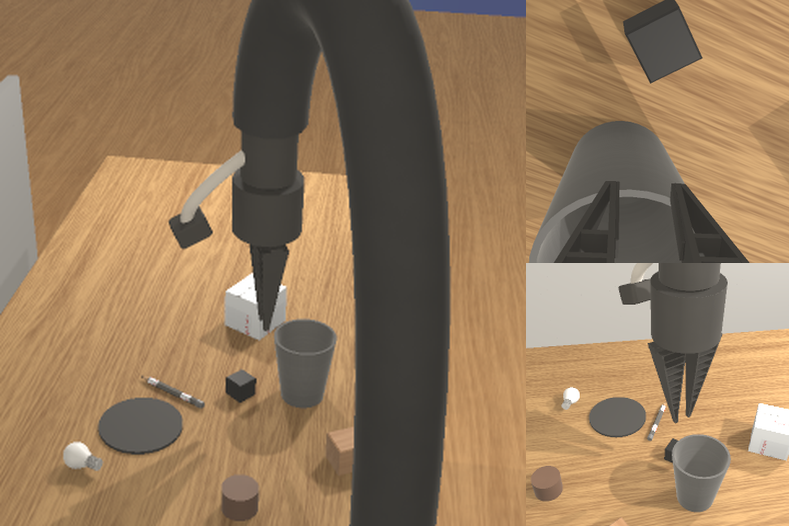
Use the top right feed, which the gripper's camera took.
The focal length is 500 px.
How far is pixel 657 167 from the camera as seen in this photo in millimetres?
211

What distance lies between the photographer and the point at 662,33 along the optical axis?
0.220 m

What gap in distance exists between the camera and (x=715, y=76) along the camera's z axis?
10.19 inches

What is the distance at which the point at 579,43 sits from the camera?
245 mm

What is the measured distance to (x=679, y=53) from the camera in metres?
0.225

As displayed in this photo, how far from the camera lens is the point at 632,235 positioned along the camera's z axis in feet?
0.855

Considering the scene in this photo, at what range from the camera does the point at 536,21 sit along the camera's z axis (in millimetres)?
238
